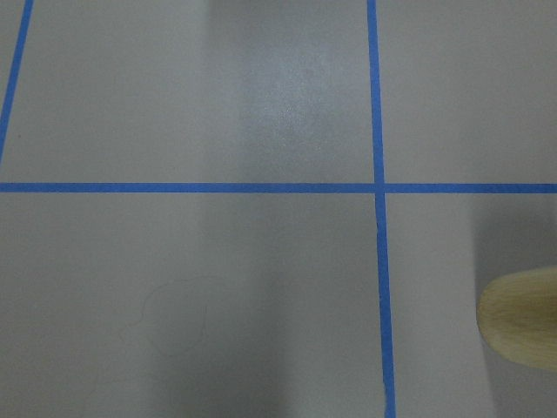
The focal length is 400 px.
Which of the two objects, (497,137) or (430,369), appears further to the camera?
(497,137)

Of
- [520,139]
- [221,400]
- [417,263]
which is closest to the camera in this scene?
[221,400]

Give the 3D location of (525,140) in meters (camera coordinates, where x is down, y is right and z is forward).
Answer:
(-0.068, 0.248, 0.405)

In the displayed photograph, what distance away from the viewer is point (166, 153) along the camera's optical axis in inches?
16.33

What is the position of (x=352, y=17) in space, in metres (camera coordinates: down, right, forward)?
(-0.211, 0.081, 0.448)

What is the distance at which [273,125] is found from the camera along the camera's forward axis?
419 mm

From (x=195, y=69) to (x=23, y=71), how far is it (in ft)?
0.633

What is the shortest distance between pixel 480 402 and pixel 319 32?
1.303 ft

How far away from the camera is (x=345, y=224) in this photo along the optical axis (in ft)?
1.282

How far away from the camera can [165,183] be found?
407 millimetres

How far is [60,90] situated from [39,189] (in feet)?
0.370

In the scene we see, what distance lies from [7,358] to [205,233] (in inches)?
8.42

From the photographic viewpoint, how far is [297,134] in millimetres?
416

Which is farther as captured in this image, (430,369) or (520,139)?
(520,139)

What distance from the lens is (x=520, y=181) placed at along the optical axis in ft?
1.297

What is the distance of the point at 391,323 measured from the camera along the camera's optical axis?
0.367 metres

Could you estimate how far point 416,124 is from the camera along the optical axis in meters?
0.414

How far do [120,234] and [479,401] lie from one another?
14.26 inches

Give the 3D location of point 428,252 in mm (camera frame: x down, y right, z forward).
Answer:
(42, 141, 381)

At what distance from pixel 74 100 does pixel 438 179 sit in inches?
15.35

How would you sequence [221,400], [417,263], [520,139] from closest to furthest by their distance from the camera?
[221,400], [417,263], [520,139]

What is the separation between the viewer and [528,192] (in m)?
0.392
